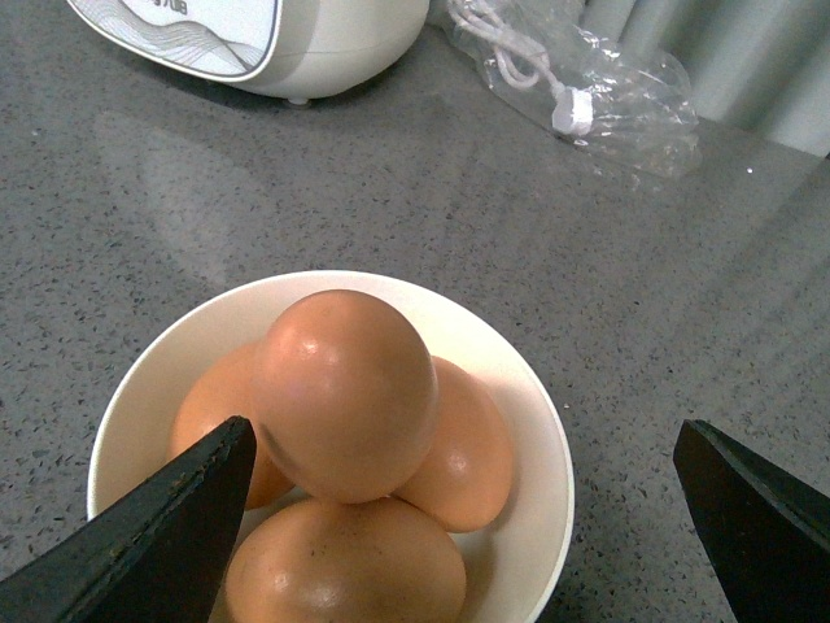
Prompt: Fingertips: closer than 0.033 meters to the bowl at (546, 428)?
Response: nope

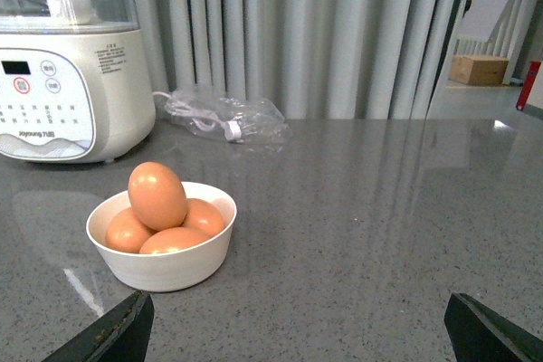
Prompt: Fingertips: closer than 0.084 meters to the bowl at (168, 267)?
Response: nope

